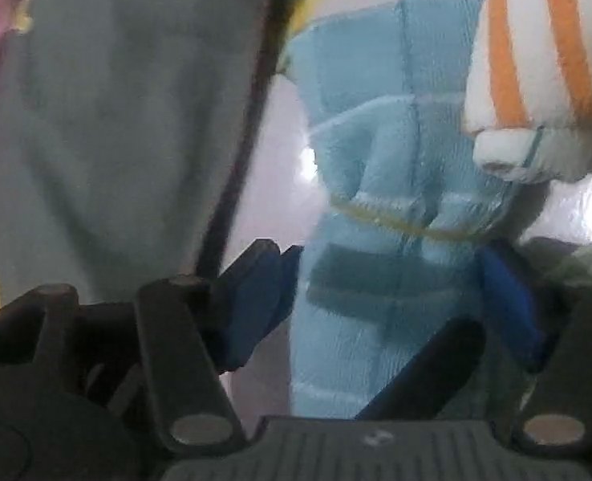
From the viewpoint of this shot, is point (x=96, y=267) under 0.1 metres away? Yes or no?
No.
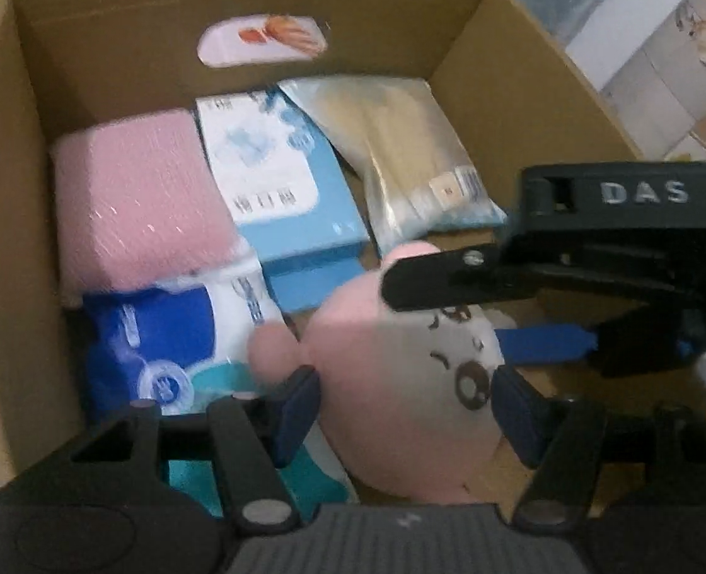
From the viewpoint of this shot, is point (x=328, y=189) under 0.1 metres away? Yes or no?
No.
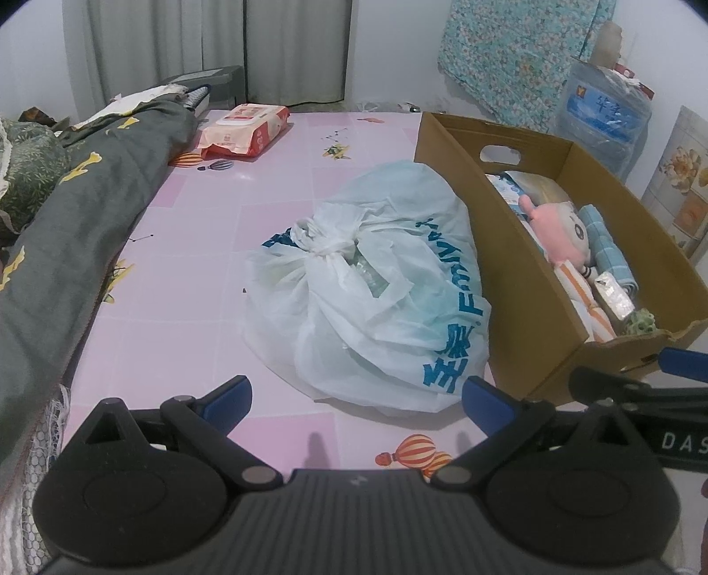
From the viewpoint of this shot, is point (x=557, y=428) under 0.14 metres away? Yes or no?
Yes.
